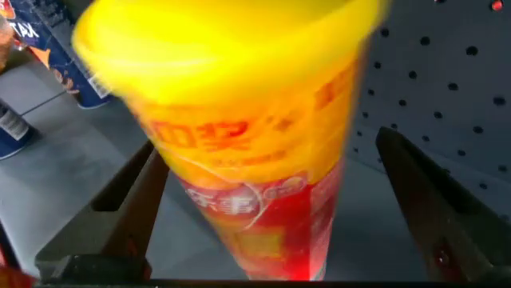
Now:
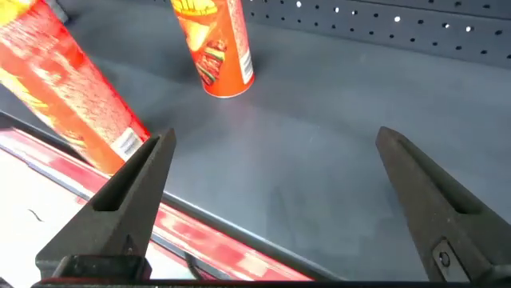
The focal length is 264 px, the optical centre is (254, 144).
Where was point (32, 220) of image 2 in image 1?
hidden
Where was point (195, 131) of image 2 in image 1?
out of view
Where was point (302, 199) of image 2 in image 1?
out of view
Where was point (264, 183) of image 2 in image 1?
out of view
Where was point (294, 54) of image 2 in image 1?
[393, 234]
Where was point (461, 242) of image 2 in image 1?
on the gripper
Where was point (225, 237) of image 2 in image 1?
out of view
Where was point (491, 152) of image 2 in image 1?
out of view
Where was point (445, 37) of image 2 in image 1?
out of view
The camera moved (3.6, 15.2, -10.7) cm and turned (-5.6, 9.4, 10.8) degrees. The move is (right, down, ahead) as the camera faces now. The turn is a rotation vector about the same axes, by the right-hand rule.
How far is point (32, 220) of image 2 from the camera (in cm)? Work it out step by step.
Match in image 1: hidden, so can't triangulate
Depth ≈ 127.1 cm
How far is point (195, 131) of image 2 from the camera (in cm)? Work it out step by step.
Match in image 1: out of view, so can't triangulate
Depth ≈ 29.0 cm
